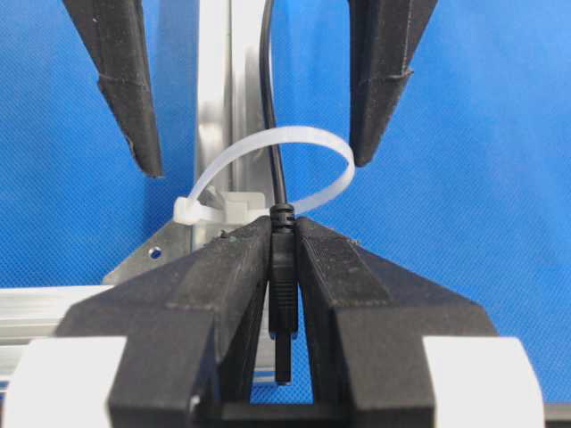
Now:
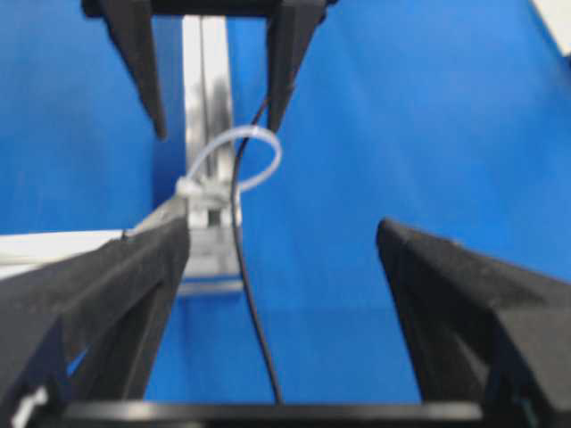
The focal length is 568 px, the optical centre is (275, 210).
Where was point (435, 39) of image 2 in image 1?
out of view
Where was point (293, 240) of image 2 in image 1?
hidden
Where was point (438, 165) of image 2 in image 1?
out of view
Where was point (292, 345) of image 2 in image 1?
out of view
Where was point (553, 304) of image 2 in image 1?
on the gripper
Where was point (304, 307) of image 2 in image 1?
hidden
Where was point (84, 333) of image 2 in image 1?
on the gripper
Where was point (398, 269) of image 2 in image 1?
on the gripper
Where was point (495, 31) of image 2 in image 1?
out of view
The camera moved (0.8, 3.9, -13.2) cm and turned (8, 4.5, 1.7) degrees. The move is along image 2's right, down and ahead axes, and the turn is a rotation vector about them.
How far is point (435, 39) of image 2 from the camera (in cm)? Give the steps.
In image 1: out of view, so can't triangulate
Depth: about 46.9 cm
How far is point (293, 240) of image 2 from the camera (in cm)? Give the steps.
In image 1: hidden, so can't triangulate
Depth: about 34.1 cm
